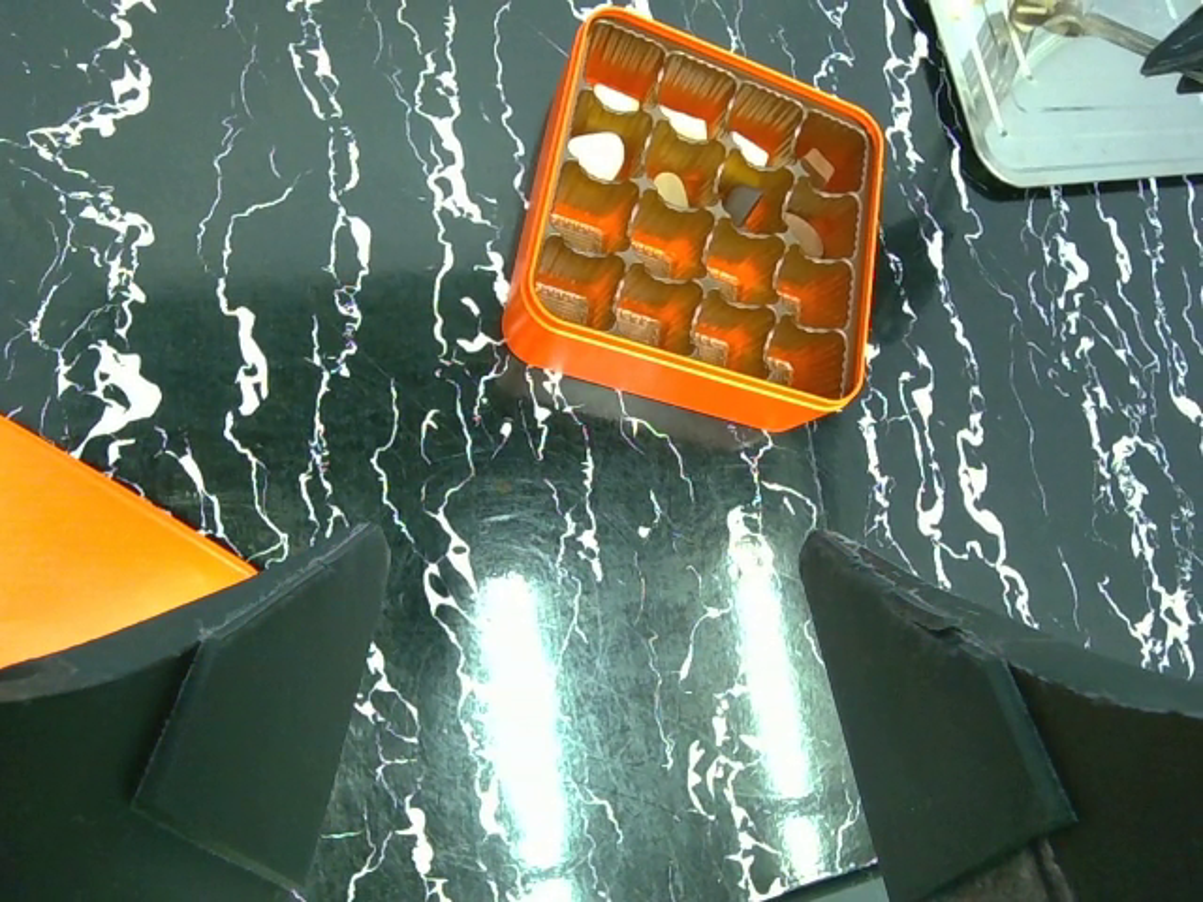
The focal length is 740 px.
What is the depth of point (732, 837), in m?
0.375
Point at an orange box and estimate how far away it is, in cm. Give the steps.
Pixel: (762, 224)
Edge pixels: (536, 176), (873, 270)
Span in pixels = sqrt((873 - 536)**2 + (270 - 176)**2) = 350 px
Actual span ~ 18.8 cm
Depth = focal length * actual span / span in pixels = 740 * 18.8 / 350 = 39.7 cm
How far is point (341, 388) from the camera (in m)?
0.355
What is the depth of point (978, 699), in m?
0.086
